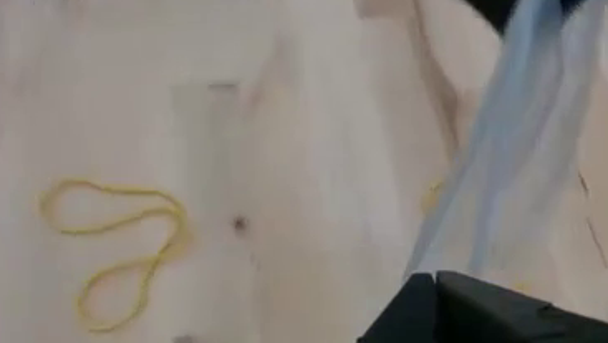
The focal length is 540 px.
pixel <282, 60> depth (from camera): 14 inches
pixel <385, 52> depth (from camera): 15 inches
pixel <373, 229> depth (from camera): 12 inches
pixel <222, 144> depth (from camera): 13 inches
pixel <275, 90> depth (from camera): 14 inches
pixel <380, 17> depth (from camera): 15 inches
